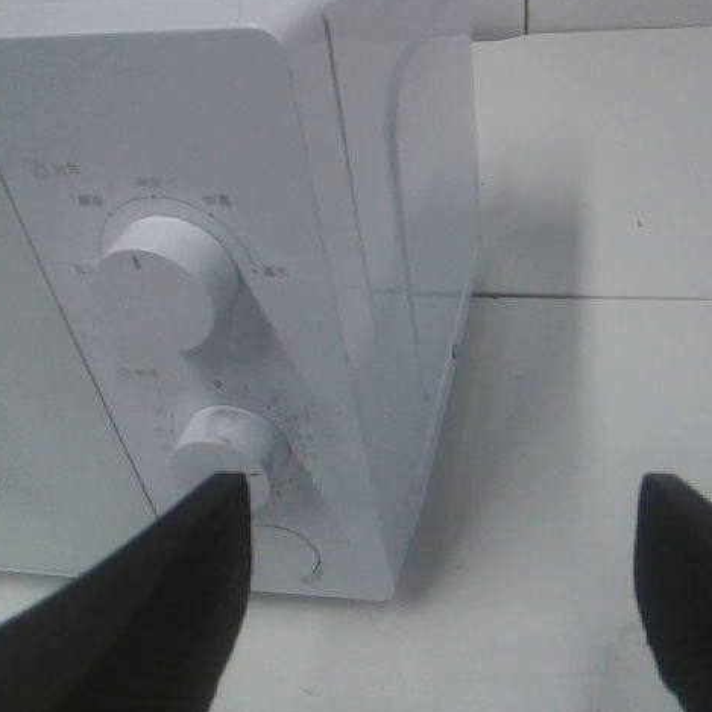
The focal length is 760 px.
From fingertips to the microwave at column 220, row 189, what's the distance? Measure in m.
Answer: The fingertips are 0.128 m from the microwave at column 220, row 189.
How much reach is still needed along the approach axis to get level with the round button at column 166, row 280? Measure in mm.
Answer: Estimated 102 mm.
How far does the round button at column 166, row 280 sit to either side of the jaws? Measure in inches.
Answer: It comes to 3.0 in to the left.
